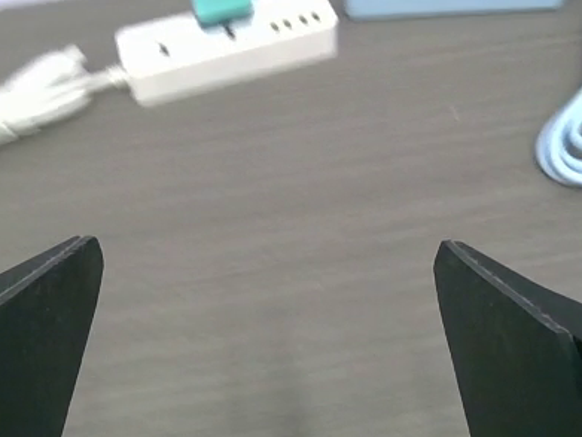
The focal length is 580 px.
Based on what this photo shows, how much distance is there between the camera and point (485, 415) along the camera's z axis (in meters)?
0.12

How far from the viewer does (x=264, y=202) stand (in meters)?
0.37

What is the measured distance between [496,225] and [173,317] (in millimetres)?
198

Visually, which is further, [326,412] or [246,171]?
[246,171]

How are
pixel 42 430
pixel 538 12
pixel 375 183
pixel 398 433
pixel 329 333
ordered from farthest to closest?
pixel 538 12
pixel 375 183
pixel 329 333
pixel 398 433
pixel 42 430

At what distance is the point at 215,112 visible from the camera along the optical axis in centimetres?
41.3

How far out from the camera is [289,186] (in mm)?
375

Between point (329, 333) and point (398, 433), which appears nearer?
point (398, 433)

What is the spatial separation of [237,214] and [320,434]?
0.455 feet

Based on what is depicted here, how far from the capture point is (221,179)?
14.93 inches

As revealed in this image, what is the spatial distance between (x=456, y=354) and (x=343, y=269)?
0.671 ft

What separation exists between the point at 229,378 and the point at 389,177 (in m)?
0.16

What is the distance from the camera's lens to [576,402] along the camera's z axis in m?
0.08

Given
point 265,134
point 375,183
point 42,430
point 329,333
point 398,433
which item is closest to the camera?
point 42,430

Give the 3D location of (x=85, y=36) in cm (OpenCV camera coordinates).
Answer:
(-16.8, -14.9, 46.4)

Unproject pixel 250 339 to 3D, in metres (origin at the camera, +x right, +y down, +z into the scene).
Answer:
(-0.022, 0.065, 0.319)

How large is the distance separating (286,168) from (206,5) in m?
0.14

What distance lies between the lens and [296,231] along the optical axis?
35.6cm

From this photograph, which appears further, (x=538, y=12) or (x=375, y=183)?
(x=538, y=12)

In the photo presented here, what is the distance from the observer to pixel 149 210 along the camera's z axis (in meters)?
0.37

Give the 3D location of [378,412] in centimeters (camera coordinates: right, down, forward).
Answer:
(4.4, 9.6, 29.7)

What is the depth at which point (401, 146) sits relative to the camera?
0.39m

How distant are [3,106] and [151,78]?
0.10 m
